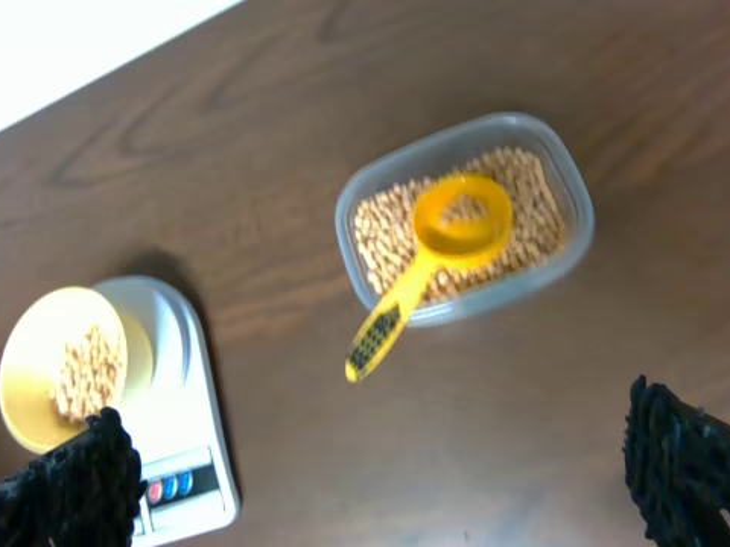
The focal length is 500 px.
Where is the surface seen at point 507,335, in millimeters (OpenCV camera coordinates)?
(105, 45, 364)

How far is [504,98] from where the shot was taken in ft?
1.346

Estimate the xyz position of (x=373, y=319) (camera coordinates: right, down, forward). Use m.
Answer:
(0.005, 0.029, 0.312)

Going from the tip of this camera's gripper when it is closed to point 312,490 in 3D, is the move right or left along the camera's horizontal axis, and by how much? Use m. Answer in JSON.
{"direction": "left", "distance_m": 0.040}

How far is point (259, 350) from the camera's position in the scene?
41.6cm

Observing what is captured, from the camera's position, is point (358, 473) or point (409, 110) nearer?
point (358, 473)

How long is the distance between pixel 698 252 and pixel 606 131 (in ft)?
0.371

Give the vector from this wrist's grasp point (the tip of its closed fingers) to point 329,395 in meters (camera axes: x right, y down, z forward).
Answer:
(-0.028, 0.062, 0.296)

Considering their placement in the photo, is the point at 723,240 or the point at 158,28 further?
the point at 158,28

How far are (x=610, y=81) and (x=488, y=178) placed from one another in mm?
140

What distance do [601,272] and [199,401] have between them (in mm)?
323

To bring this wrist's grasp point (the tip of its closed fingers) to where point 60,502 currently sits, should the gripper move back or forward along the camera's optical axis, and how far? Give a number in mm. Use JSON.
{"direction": "back", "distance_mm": 17}

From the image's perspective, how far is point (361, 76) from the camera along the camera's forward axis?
455mm

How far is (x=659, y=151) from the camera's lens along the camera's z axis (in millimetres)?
365

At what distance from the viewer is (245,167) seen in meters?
0.466

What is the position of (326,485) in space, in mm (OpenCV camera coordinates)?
(-29, 161, 374)

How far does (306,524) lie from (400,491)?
7.8 centimetres

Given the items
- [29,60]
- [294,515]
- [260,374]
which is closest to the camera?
[294,515]

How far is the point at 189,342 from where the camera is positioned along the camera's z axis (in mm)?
407

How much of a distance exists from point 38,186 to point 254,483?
1.330 ft

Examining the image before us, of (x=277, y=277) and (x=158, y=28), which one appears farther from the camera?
(x=158, y=28)

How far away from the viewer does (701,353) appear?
1.072 ft

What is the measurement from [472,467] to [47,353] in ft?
1.137

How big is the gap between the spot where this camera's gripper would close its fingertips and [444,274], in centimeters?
24.4

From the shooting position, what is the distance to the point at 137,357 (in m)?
0.364

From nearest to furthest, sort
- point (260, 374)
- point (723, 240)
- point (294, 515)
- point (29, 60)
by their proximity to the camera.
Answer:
point (723, 240)
point (294, 515)
point (260, 374)
point (29, 60)

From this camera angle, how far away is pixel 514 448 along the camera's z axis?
34.5 cm
